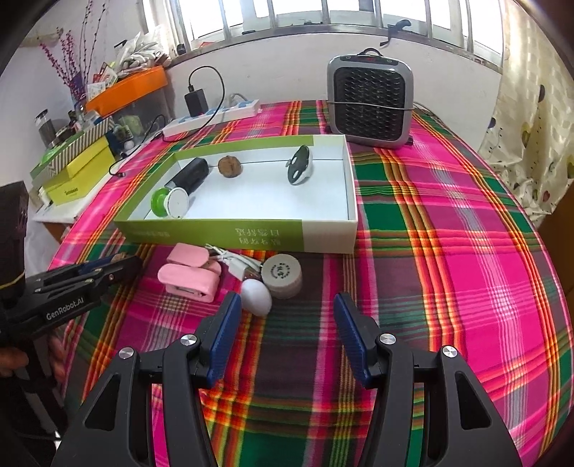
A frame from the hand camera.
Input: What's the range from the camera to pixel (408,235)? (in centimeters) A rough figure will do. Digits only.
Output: 17
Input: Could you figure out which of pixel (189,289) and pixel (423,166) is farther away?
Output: pixel (423,166)
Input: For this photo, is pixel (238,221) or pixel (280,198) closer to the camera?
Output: pixel (238,221)
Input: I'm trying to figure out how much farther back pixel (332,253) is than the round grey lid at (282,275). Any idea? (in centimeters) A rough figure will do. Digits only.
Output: 3
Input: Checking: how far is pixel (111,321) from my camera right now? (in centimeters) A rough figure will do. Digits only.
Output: 15
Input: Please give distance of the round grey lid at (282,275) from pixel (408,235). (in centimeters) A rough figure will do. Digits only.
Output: 11
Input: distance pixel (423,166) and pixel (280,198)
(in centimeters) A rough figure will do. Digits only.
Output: 19
